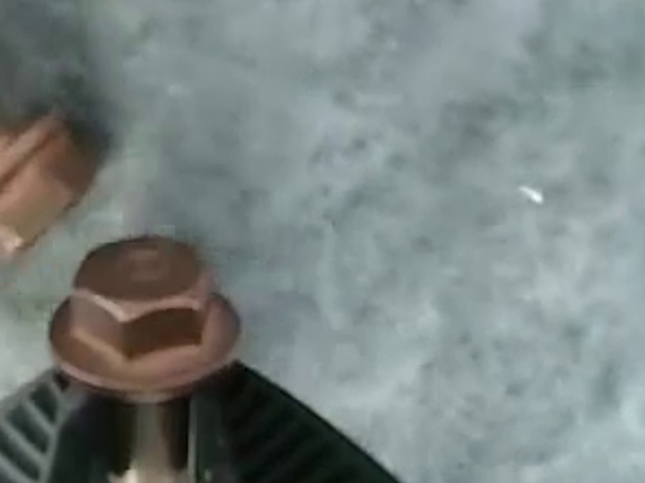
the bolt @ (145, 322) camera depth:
0.105 m.
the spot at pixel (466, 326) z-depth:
0.126 m.
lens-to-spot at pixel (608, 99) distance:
0.117 m.
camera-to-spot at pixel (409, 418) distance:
0.130 m.
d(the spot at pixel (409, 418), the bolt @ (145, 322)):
0.042 m.
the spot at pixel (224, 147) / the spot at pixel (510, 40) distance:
0.035 m.
